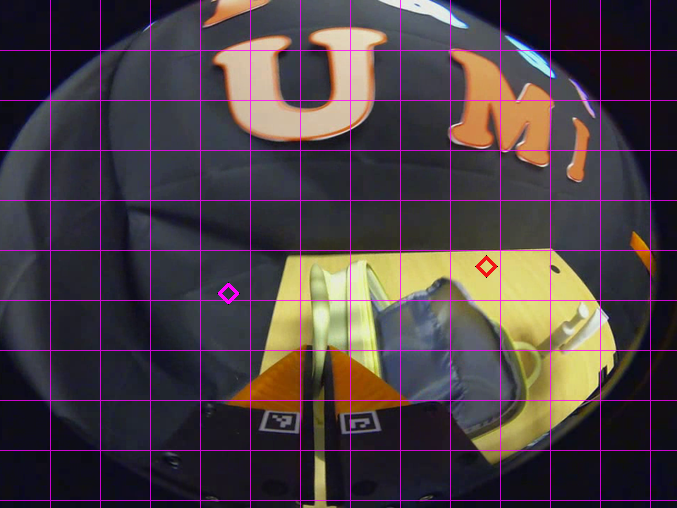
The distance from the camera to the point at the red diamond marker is 591mm.
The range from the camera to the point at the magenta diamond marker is 544mm.
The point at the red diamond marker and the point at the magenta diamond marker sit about 762mm from each other.
